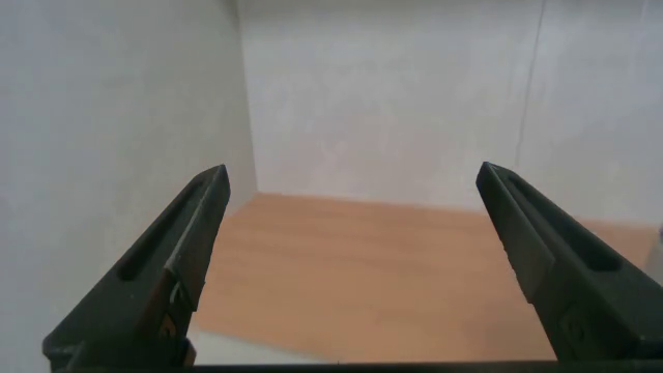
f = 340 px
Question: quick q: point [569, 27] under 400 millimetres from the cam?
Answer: No.

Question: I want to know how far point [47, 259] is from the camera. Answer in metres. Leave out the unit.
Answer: 0.522

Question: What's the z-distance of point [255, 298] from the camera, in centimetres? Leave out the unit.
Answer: 62.4

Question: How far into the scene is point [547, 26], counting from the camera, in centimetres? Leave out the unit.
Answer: 74.7

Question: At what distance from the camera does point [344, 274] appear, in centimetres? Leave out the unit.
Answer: 68.2

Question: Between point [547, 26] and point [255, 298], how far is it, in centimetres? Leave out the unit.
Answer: 85.6

